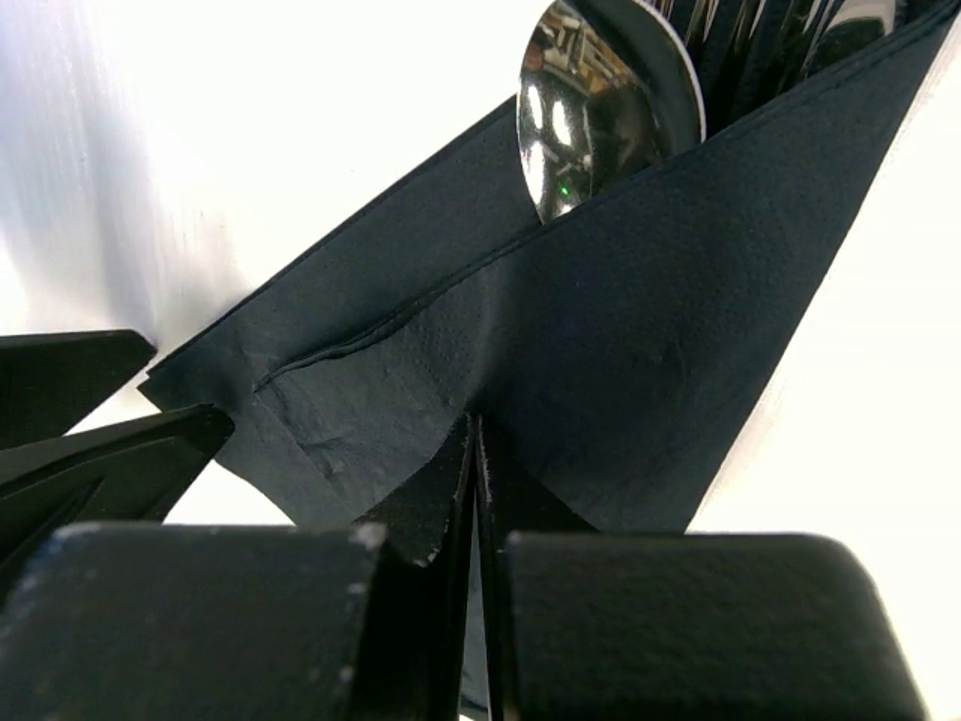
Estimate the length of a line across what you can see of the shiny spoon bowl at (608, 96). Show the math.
Real size ≈ 3.1 cm
Opposite edges: (517, 128), (683, 45)
Apparent size = sqrt((683 - 517)^2 + (128 - 45)^2) = 186 px
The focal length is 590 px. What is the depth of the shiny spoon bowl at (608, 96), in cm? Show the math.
Distance = focal length * real size / apparent size = 590 * 3.1 / 186 = 9.8 cm
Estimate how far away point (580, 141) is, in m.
0.108
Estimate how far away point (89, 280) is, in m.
0.182
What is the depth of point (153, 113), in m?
0.146
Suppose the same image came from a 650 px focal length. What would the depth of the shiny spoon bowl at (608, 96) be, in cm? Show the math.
Distance = focal length * real size / apparent size = 650 * 3.1 / 186 = 10.8 cm
